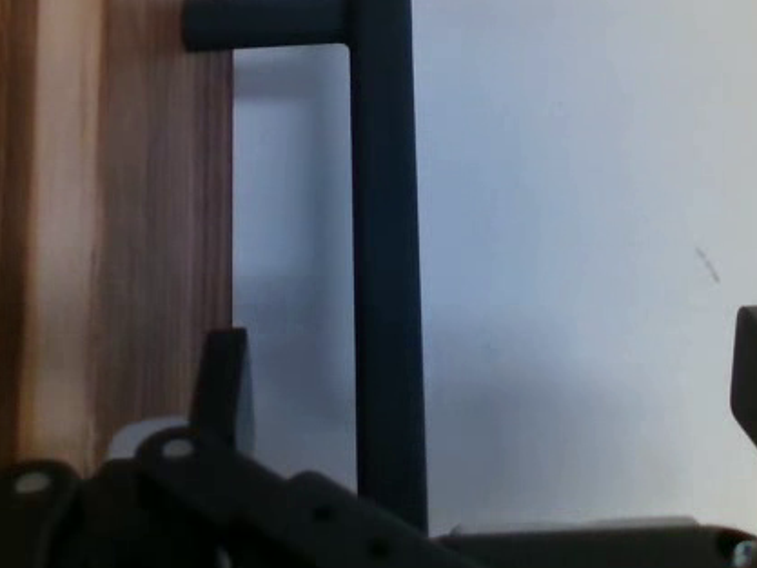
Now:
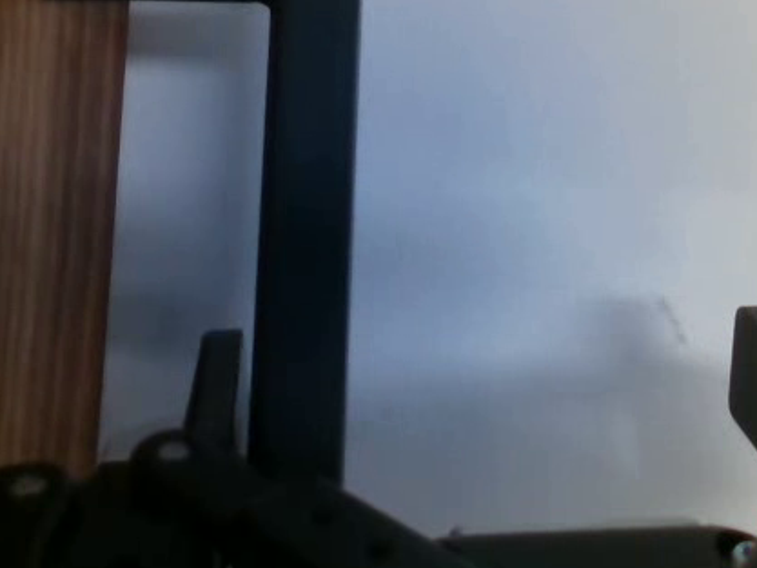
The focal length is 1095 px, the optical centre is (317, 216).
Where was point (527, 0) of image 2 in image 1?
[577, 33]
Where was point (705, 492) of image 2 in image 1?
hidden
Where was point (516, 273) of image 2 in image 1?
[585, 240]
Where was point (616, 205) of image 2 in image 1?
[659, 184]
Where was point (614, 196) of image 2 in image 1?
[657, 177]
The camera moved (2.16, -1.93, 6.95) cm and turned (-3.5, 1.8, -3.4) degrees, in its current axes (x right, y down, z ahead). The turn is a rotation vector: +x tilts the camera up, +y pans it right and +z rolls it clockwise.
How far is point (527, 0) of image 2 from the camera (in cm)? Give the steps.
Match in image 1: (577, 33)
Lens distortion: small
With the camera's turn undone = (577, 33) rotated by (3.5, -1.8, 3.4) degrees = (556, -20)
Shift in x = 556 - 527 = 29 px
Pixels from centre = 556 - 317 = 239 px
Depth = (focal length · move right - pixels from centre · move ahead) / shift = (1095 · 2.16 - 239 · 6.95) / 29 = (2365.2 - 1661.05) / 29 = 704.15 / 29 = 24.3 cm
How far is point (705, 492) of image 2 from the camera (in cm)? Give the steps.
Match in image 1: hidden, so can't triangulate
Depth by eye ≈ 21.6 cm
